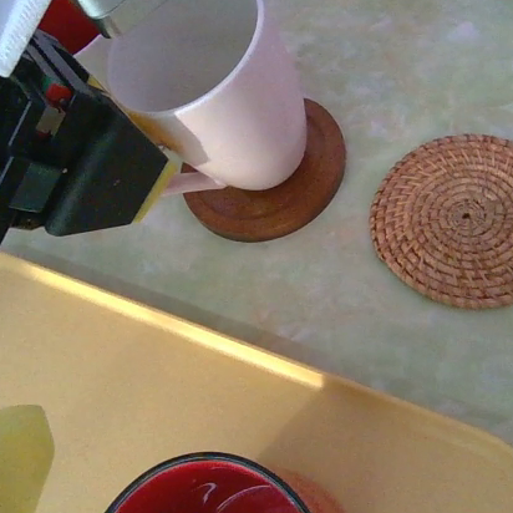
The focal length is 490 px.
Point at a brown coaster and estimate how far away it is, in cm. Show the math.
Location: (296, 189)
Opposite edges: (215, 233), (342, 133)
Apparent span = sqrt((342 - 215)**2 + (233 - 133)**2) = 162 px
Real span ~ 10.2 cm
Distance = focal length * real span / apparent span = 490 * 10.2 / 162 = 30.9 cm
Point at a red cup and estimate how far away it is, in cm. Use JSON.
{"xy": [209, 501], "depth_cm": 21.4}
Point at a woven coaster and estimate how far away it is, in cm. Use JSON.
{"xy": [476, 221], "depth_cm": 26.4}
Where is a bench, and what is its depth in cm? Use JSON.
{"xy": [477, 35], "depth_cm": 32.8}
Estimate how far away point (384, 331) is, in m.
0.255
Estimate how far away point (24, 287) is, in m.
0.325
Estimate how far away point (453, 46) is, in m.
0.329
